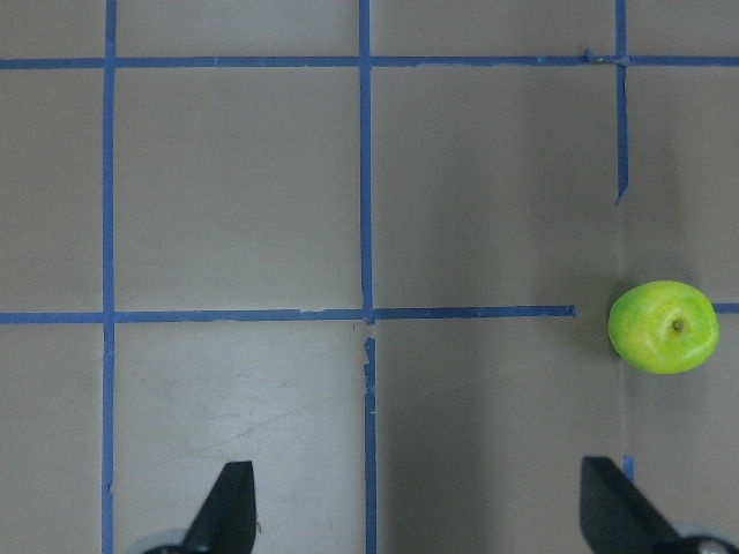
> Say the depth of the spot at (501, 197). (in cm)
It's about 50.3 cm away.
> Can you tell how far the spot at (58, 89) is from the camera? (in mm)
Approximately 499 mm.
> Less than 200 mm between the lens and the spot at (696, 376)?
No.
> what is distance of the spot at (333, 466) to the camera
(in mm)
It's about 493 mm away.
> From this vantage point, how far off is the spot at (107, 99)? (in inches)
The depth is 19.7 in.
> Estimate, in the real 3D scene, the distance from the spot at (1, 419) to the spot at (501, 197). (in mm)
I'd say 505 mm.
